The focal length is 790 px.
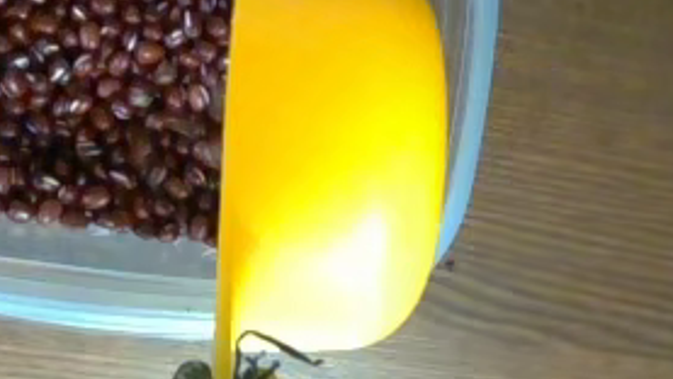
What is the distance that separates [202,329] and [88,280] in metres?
0.03

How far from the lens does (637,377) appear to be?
0.30m

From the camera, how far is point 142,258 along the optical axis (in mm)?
187

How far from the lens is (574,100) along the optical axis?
279mm

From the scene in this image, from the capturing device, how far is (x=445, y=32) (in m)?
0.19

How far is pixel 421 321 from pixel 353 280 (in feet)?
0.55

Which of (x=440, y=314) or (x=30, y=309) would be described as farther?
(x=440, y=314)

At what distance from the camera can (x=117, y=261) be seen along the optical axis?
18.3 cm

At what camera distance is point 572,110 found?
27.9 cm

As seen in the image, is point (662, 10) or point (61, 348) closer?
point (61, 348)

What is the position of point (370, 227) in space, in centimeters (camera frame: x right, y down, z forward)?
(0.4, 0.5, 10.7)

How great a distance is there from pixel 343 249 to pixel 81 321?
88 millimetres

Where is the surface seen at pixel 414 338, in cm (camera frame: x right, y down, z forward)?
(2.4, 4.9, 27.2)

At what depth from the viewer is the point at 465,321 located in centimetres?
27.8

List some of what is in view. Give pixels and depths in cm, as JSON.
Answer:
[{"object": "bright-yellow scoop", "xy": [331, 154], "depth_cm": 10.5}]

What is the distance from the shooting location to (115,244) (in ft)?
0.63

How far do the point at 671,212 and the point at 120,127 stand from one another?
20.1 centimetres

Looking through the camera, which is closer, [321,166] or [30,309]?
[321,166]
